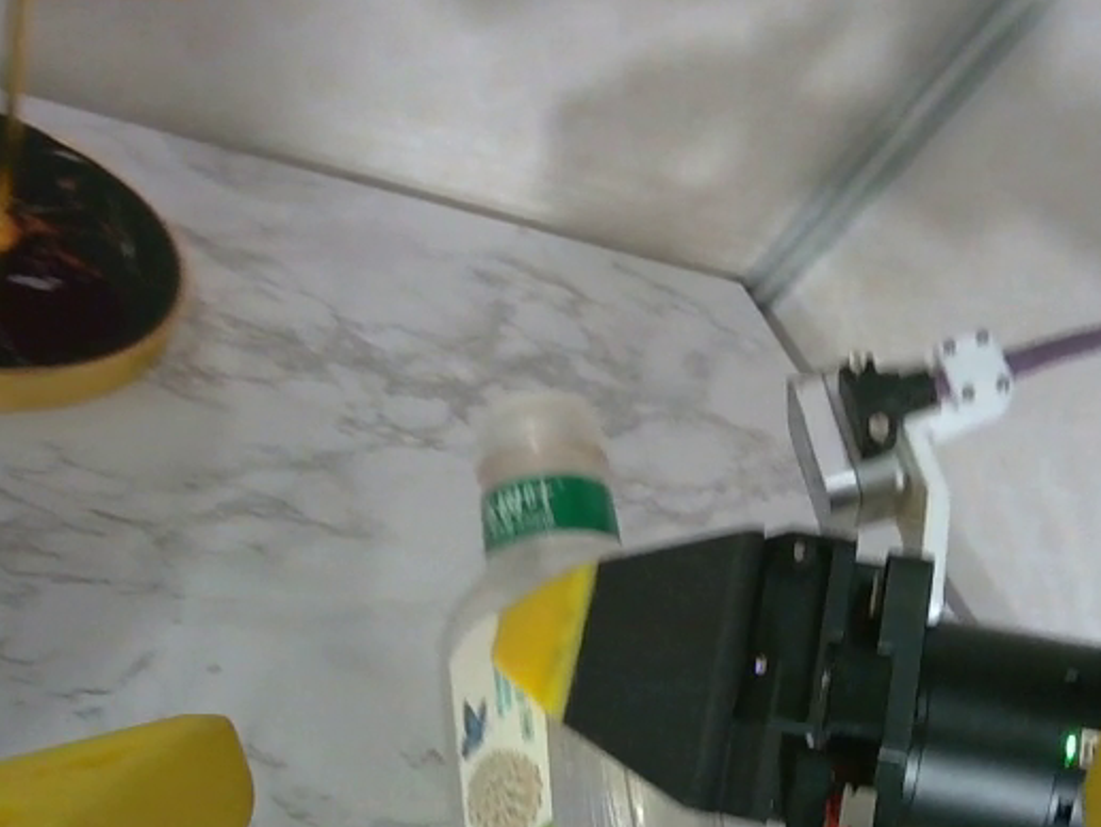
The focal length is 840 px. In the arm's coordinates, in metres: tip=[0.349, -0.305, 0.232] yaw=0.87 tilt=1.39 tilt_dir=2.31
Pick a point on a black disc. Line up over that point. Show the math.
Black disc: at (64, 276)
Spot straight below the gripper: below the picture
Offset right in the picture: about -0.158 m
Offset up in the picture: about 0.246 m
Picture right, in the arm's axes = (cos(yaw), sin(yaw)) = (cos(0.87), sin(0.87)) = (0.645, 0.764)
Picture up, in the arm's axes = (-sin(yaw), cos(yaw)) = (-0.764, 0.645)
Move = offset right * picture right + offset up * picture up = -0.158 * (0.645, 0.764) + 0.246 * (-0.764, 0.645) = (-0.290, 0.038) m
Target = tip + move = (0.349, -0.305) + (-0.290, 0.038) = (0.059, -0.267) m
Distance to move = sqrt((-0.290)^2 + 0.038^2) = 0.292 m
Lined up before the move (within 0.02 m)? 0.292 >= 0.02, so no
